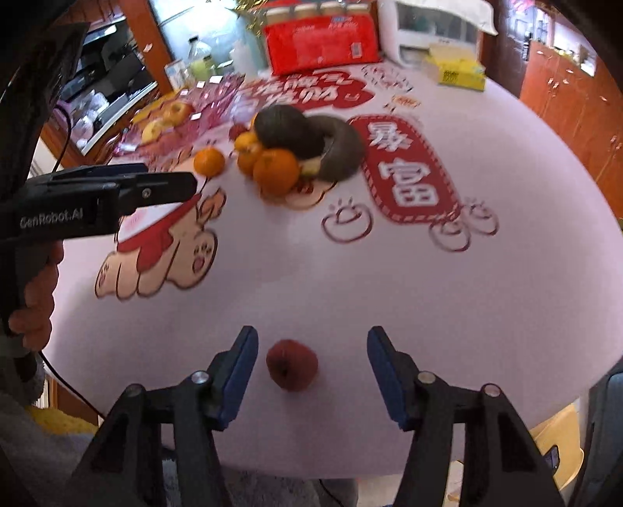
far object the point at (239,112) vs the point at (370,174): point at (239,112)
viewer distance to the point at (494,316) (centimetres): 14
measured depth of the point at (278,314) (centimetres): 17
